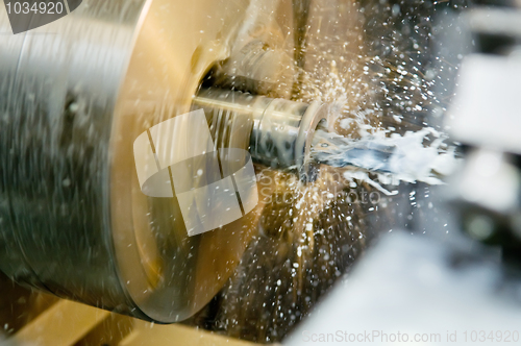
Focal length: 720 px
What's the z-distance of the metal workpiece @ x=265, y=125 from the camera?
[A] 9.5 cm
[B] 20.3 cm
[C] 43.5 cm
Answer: C
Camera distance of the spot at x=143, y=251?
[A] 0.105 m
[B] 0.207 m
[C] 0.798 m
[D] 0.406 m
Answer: D
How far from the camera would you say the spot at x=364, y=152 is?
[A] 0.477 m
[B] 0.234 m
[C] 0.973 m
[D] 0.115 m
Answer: A
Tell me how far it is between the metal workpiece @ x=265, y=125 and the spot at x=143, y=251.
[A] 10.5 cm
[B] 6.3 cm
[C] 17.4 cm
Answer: A
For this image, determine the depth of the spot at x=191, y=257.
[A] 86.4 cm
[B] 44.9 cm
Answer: B
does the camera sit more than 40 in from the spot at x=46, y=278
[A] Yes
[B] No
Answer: B
